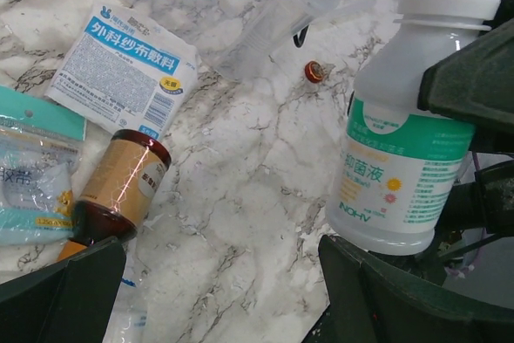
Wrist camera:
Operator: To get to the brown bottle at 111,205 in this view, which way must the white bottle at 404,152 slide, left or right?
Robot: left
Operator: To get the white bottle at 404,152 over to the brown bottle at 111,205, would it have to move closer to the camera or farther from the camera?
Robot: farther
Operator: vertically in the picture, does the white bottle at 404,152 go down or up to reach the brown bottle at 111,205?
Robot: down
